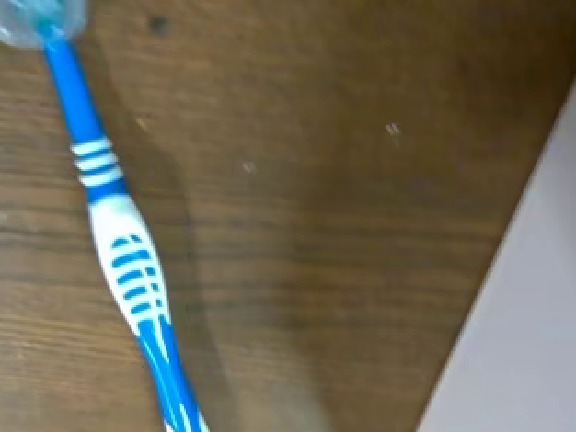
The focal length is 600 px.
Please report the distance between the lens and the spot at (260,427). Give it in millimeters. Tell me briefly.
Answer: The spot at (260,427) is at a depth of 180 millimeters.
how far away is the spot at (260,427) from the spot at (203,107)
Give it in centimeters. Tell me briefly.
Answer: The straight-line distance between the spot at (203,107) and the spot at (260,427) is 9.9 centimeters.
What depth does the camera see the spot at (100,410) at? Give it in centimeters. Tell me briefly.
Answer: From the viewpoint of this photo, the spot at (100,410) is 17.1 centimeters away.
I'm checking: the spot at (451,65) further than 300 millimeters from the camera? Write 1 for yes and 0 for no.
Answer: 0
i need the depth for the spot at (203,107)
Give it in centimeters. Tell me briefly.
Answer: The range from the camera to the spot at (203,107) is 14.0 centimeters.
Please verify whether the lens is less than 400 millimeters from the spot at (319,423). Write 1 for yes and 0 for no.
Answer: 1
